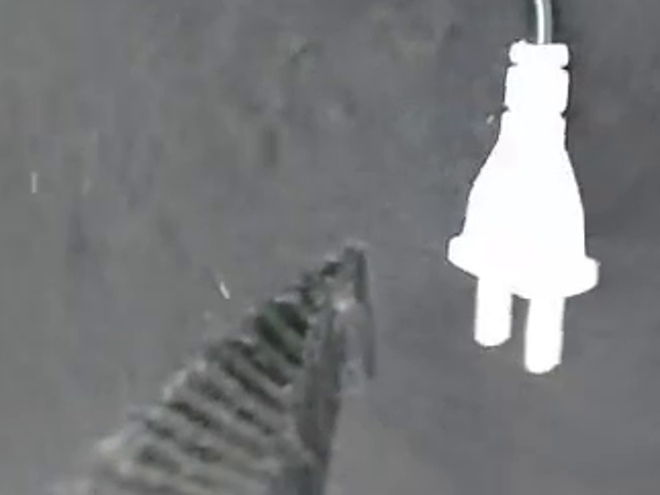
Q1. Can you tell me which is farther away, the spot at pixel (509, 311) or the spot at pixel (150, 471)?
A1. the spot at pixel (509, 311)

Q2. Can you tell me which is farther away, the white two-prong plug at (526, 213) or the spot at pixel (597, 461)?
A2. the spot at pixel (597, 461)

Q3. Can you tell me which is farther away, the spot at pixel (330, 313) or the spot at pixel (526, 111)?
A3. the spot at pixel (526, 111)

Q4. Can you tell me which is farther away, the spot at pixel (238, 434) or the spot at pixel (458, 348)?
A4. the spot at pixel (458, 348)

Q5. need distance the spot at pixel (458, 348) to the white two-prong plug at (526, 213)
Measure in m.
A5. roughly 0.04 m

